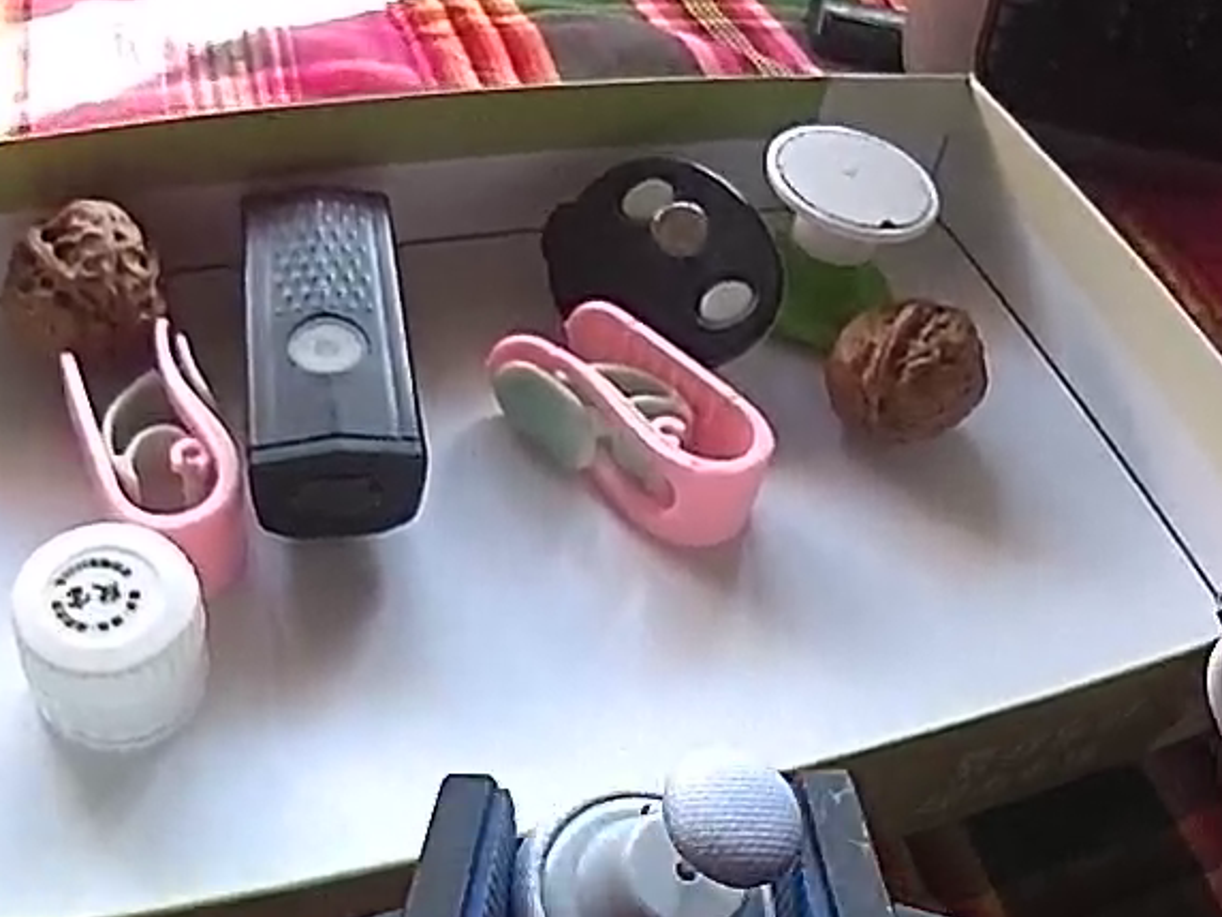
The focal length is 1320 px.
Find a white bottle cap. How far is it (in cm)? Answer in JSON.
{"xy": [110, 631], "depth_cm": 16.5}
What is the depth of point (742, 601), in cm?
21.3
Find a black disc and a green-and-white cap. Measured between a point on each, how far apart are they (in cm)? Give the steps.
Black disc: at (656, 257), depth ≈ 23.9 cm
Green-and-white cap: at (849, 221), depth ≈ 23.5 cm
Difference across the image ≈ 3.6 cm
Depth difference = 23.9 − 23.5 = 0.4 cm
Straight-line distance = √(difference across the image² + depth difference²) = √(3.6² + 0.4²) = 3.6 cm
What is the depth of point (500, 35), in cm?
32.3
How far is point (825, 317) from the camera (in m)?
0.255
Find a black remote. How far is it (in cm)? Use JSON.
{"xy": [319, 358], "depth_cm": 20.1}
